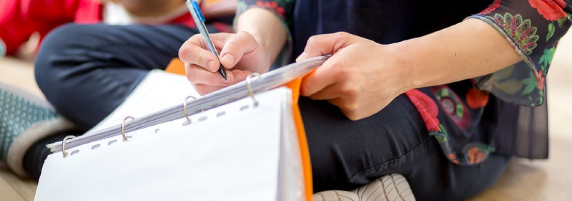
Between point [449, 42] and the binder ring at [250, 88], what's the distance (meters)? 0.304m.
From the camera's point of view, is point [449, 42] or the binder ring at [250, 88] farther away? Point [449, 42].
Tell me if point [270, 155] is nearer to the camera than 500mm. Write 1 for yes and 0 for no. 0
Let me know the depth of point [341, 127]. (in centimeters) 113.5cm.
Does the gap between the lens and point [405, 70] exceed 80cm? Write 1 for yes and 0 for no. 1
